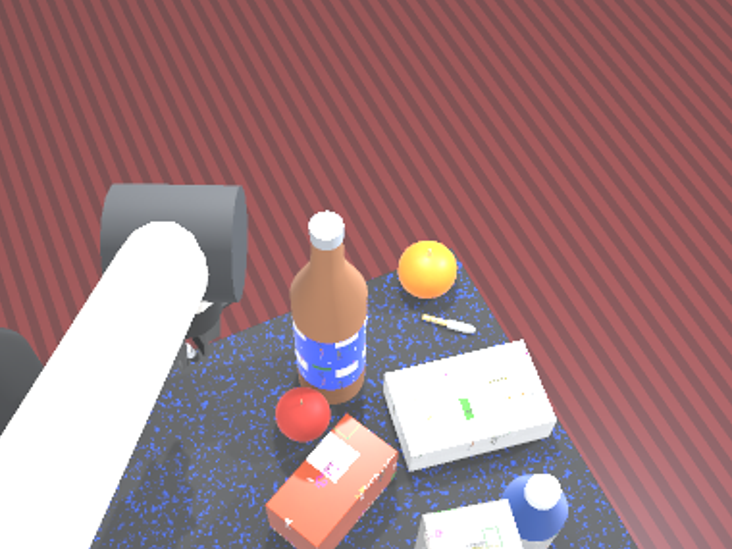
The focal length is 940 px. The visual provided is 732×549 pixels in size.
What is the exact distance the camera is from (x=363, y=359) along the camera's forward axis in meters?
1.015

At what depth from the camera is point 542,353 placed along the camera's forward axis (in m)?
1.855

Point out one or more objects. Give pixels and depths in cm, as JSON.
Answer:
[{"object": "box", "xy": [332, 490], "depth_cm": 93.0}, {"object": "bottle", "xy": [330, 314], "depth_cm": 89.3}]

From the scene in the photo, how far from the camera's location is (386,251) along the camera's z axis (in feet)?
6.472

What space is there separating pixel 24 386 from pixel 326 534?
12.73 inches

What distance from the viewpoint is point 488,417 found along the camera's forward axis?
39.54 inches

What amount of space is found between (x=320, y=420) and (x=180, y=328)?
42.7cm

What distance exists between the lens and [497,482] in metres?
1.016

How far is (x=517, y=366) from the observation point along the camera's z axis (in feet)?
3.399

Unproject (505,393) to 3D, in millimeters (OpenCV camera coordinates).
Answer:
(148, 129, 1019)

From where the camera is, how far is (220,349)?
1093 mm

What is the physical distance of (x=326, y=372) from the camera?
988mm

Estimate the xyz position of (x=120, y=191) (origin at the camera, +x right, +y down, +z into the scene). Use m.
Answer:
(-0.180, -0.061, 0.676)
